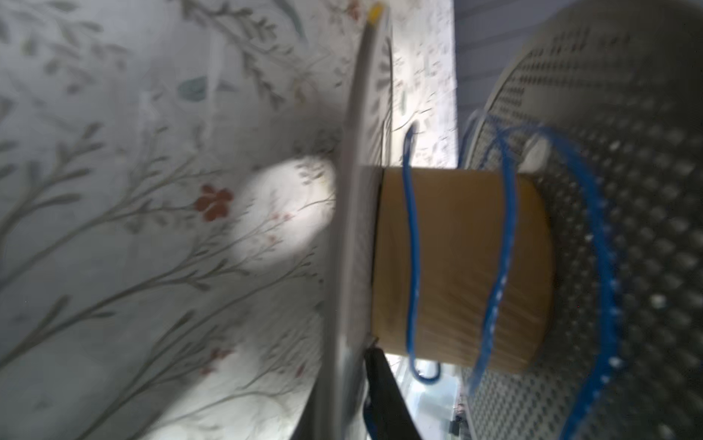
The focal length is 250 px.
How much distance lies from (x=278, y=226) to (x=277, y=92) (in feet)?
0.199

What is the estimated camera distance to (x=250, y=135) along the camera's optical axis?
0.109 metres

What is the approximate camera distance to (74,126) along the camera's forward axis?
0.065 meters

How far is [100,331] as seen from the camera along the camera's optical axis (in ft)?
0.232

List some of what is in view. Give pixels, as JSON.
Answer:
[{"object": "core", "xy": [460, 267]}]

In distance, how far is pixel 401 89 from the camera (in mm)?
261

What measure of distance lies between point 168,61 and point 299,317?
11.9 cm

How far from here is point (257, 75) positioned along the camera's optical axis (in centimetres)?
11.1

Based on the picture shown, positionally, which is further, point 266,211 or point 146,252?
point 266,211

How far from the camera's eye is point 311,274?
0.149 metres

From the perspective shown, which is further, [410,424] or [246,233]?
[246,233]

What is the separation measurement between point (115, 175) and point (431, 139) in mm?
367

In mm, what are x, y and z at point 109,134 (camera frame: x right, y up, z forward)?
(-67, 22, 71)

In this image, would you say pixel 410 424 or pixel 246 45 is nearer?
pixel 410 424

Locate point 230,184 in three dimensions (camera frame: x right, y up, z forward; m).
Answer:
(-0.049, 0.013, 0.102)

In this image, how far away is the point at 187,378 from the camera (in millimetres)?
91

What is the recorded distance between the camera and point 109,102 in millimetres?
70

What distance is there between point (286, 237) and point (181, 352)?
0.060m
